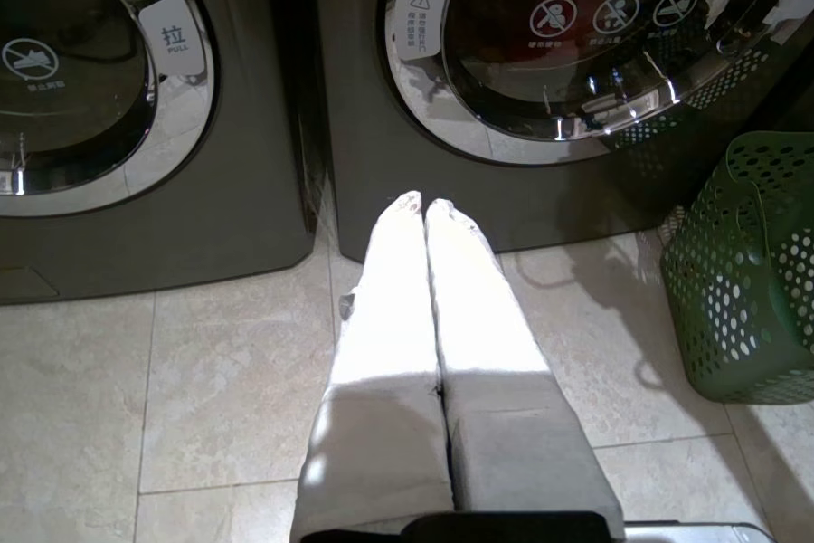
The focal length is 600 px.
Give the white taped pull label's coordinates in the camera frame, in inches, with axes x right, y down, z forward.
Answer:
(-7.9, -9.5, 24.5)
